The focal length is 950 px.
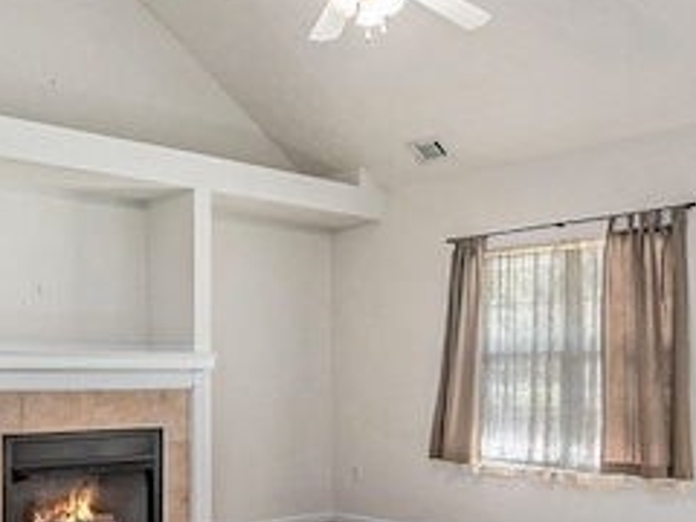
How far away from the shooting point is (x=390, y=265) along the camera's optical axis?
7.35m

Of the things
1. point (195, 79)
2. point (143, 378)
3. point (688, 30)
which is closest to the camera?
point (688, 30)

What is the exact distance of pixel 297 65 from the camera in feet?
21.2

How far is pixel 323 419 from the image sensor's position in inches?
302

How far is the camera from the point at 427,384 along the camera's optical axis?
22.9 ft

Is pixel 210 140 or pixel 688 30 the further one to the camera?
pixel 210 140

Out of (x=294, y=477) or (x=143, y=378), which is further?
(x=294, y=477)

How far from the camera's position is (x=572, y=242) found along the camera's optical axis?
6.07 meters

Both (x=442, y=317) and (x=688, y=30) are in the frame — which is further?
(x=442, y=317)

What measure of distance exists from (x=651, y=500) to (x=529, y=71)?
2661mm

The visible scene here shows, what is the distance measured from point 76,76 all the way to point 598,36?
3.33m

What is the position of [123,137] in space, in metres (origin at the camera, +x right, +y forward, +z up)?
(-1.49, 6.58, 0.80)

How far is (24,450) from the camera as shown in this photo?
17.8 feet

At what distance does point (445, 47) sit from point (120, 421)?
297 centimetres

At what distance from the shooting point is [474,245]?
6.64 metres

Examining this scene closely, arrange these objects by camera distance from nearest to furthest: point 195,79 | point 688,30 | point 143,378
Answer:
point 688,30 → point 143,378 → point 195,79

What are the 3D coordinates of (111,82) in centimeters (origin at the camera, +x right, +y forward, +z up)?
(-155, 657, 115)

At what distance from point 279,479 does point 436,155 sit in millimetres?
2774

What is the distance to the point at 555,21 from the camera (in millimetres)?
5242

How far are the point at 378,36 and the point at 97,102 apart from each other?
6.39ft

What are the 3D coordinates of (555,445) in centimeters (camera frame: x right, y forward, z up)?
(136, 601, -121)

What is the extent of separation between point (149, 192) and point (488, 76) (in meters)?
2.34

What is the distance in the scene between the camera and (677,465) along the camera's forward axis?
530cm
